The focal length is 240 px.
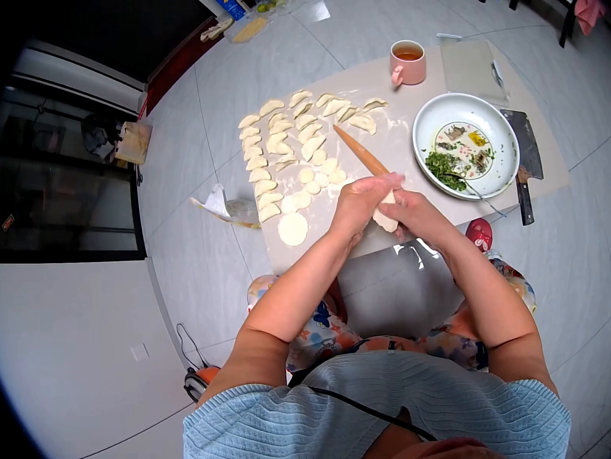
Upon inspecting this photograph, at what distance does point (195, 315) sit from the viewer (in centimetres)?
119.0

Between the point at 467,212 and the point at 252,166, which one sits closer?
the point at 467,212

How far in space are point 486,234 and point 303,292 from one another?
27.05 inches

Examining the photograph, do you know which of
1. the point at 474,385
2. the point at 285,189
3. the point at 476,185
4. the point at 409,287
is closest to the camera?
the point at 474,385

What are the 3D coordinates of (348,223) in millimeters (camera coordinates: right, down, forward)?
(61, -9, 335)

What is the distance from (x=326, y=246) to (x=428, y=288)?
1.945 feet

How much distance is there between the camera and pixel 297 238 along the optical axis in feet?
1.835

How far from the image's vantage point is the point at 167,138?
4.453 feet

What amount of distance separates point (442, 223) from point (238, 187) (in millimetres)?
952

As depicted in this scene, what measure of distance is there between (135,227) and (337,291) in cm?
142.7

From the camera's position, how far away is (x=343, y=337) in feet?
1.605

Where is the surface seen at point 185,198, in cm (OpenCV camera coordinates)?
(-68.9, -17.8, 121.7)

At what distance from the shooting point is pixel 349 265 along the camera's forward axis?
0.859 m

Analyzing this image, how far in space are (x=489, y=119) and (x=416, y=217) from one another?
1.177 feet

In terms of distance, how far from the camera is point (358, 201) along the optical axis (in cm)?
33.2

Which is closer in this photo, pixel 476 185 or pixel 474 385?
pixel 474 385

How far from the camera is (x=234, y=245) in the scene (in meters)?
1.046

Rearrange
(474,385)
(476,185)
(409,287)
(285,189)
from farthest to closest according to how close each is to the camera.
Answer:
(409,287), (285,189), (476,185), (474,385)

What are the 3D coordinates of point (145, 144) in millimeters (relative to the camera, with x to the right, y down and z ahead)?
(-1288, -673, 1479)

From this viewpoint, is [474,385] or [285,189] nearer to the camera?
[474,385]

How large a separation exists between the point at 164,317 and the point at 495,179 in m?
1.725

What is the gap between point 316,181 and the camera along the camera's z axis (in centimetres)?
54.6

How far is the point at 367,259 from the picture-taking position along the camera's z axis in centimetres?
82.4
